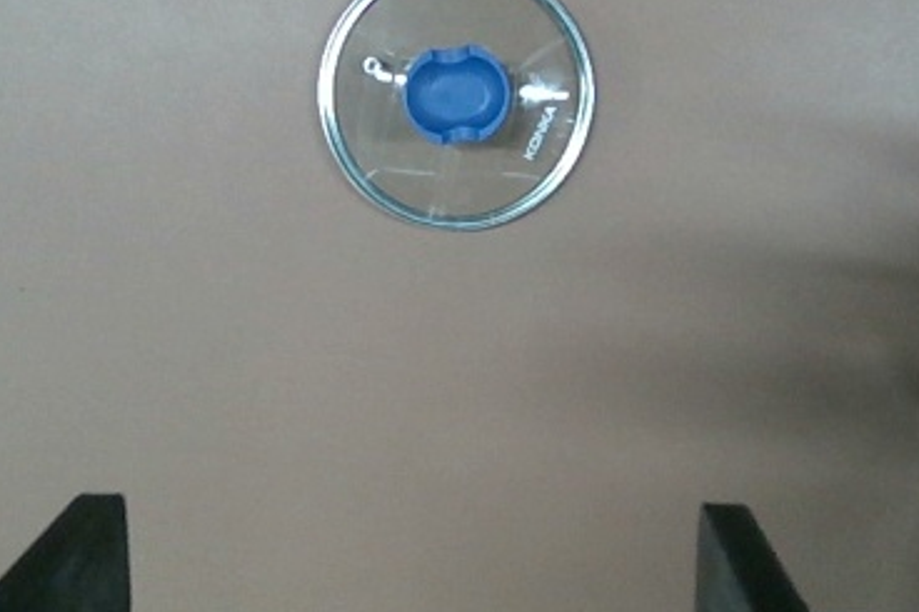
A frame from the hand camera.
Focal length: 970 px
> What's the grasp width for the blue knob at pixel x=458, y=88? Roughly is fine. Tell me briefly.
61 mm, roughly.
